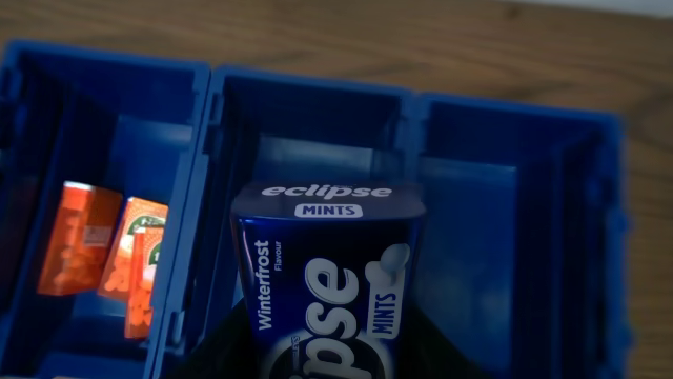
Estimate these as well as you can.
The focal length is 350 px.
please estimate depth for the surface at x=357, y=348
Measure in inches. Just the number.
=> 3
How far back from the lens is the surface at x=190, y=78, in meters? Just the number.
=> 0.17
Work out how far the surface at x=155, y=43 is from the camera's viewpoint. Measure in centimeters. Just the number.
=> 26
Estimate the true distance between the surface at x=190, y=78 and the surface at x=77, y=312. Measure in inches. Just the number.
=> 6
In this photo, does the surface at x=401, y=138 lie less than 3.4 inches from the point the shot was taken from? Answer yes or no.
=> No
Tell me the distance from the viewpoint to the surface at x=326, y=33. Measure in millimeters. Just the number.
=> 264
